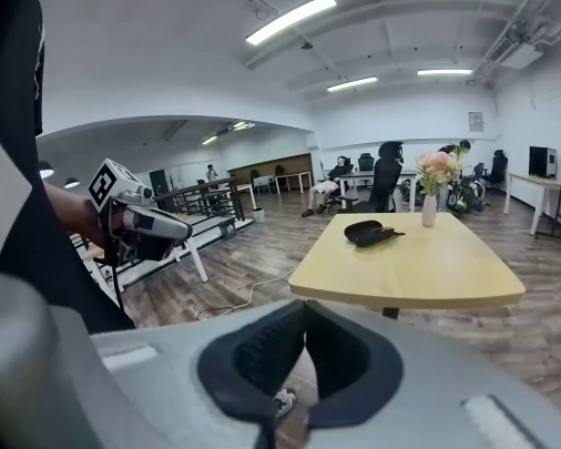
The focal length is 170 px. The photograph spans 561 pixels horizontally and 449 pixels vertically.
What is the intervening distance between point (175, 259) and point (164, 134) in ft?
19.150

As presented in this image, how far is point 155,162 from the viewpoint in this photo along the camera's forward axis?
5343 mm

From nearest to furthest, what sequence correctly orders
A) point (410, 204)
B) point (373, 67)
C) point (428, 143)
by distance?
point (410, 204) < point (373, 67) < point (428, 143)

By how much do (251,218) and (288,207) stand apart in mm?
1069

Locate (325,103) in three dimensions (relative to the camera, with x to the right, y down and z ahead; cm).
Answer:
(144.3, -420.4, 483.9)

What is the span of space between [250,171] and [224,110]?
377.4cm

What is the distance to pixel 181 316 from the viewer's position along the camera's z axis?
4.442 ft

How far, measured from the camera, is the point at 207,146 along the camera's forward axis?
612.1 cm

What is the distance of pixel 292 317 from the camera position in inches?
3.89

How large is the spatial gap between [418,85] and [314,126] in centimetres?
369.8

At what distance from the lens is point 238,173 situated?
6.800 m

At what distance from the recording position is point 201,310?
1.403 m

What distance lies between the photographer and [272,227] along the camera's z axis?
316.4 centimetres

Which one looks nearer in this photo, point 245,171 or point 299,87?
point 299,87

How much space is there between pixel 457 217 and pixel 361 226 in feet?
9.303

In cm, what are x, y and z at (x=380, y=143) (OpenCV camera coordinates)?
(305.3, -252.5, 425.4)

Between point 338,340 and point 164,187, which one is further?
point 164,187

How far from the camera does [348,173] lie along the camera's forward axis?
3.087 metres

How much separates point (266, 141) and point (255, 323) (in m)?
7.055

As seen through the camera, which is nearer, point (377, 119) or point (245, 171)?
point (377, 119)

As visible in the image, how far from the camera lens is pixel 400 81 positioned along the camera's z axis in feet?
9.697

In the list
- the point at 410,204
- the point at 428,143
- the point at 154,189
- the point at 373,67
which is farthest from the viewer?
the point at 154,189

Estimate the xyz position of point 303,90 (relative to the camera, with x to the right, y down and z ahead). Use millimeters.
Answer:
(591, -4247, 4362)
